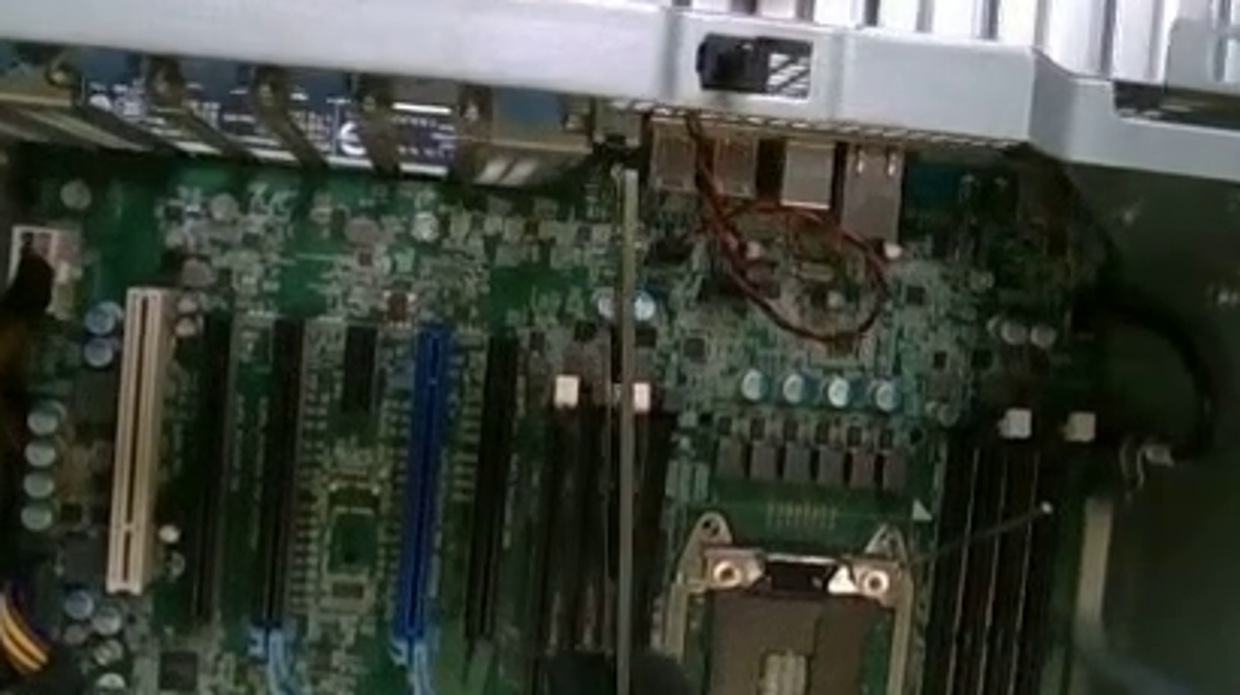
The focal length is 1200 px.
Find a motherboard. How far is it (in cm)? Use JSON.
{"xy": [322, 494], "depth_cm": 35.2}
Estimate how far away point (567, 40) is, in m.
0.199
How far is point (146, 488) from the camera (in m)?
0.337
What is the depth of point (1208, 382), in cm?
32.1
